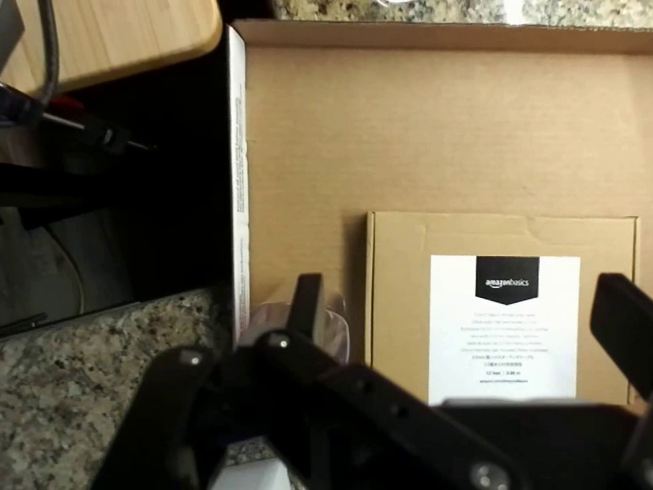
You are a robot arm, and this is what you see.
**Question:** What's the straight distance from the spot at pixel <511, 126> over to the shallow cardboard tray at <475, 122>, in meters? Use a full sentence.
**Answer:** The direct distance between the spot at pixel <511, 126> and the shallow cardboard tray at <475, 122> works out to 0.032 m.

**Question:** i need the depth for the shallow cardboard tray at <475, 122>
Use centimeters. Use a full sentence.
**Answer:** The estimated depth of the shallow cardboard tray at <475, 122> from the camera is 42.7 cm.

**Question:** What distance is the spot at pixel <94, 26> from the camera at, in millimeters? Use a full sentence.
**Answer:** In camera coordinates, the spot at pixel <94, 26> has a depth of 327 mm.

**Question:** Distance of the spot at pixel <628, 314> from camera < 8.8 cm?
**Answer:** no

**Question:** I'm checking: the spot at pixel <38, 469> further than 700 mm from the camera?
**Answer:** no

